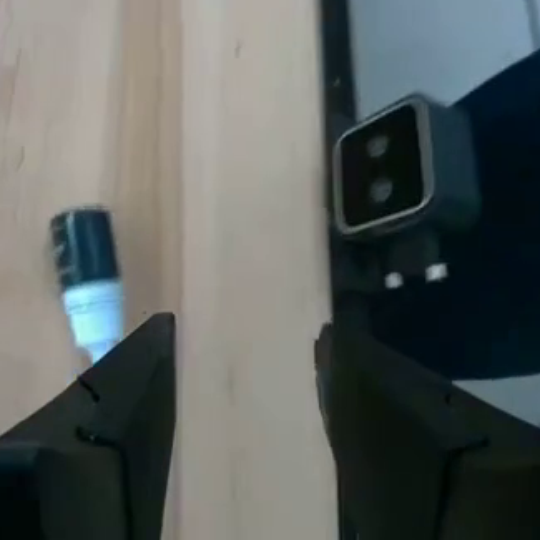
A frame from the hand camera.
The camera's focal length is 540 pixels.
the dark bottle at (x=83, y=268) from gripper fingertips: 3 inches
